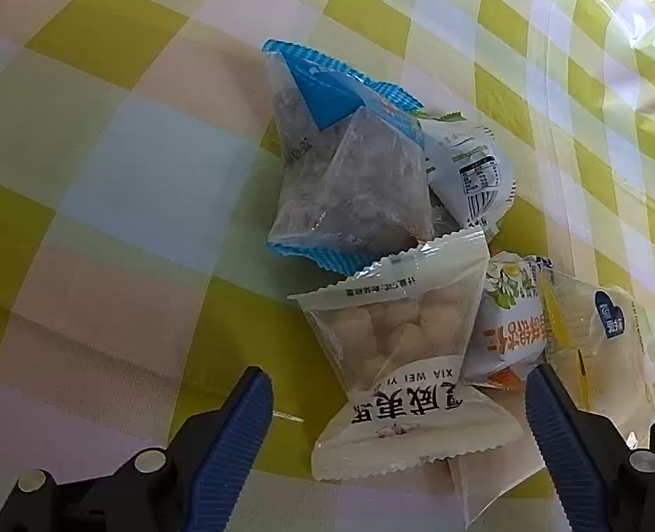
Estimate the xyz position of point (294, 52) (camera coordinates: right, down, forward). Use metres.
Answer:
(-0.013, -0.072, 0.139)

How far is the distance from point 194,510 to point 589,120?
0.421 meters

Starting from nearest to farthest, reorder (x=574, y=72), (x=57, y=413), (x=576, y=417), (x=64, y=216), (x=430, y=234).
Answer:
(x=576, y=417) < (x=57, y=413) < (x=64, y=216) < (x=430, y=234) < (x=574, y=72)

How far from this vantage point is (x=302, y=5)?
217 millimetres

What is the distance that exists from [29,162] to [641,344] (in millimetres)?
259

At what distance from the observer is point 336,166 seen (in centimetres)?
13.1

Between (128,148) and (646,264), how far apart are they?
0.381m

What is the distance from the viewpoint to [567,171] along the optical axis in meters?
0.290

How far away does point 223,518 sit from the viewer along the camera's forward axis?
0.257 ft

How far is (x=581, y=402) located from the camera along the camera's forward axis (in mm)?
144

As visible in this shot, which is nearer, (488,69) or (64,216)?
(64,216)

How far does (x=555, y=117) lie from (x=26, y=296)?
1.203 feet

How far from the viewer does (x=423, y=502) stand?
141mm

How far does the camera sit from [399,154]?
150mm

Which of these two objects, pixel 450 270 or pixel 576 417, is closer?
pixel 576 417

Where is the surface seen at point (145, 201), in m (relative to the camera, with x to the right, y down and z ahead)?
(-0.062, -0.021, 0.139)

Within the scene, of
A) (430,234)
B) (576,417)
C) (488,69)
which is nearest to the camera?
(576,417)

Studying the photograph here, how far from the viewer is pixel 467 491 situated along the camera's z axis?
13.3 cm

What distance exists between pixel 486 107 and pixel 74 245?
252 millimetres

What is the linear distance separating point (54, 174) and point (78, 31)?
0.235ft

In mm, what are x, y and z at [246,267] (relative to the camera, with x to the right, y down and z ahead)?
(-27, 1, 148)

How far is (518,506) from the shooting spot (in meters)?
0.158

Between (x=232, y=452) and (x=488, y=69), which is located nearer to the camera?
(x=232, y=452)
